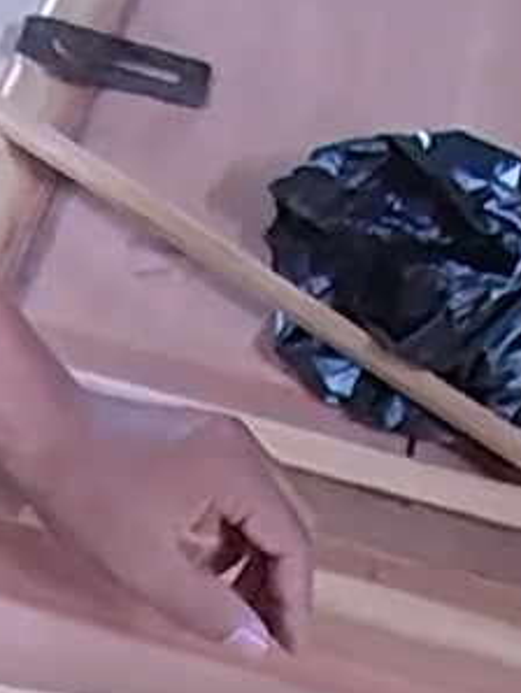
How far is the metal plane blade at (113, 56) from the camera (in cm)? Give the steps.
Edges: (14, 39), (210, 93)
Real size ~ 13.8 cm
Apparent size = sqrt((210 - 14)**2 + (93 - 39)**2) = 203 px
Focal length ~ 1330 px
Depth = focal length * real size / apparent size = 1330 * 13.8 / 203 = 90.4 cm
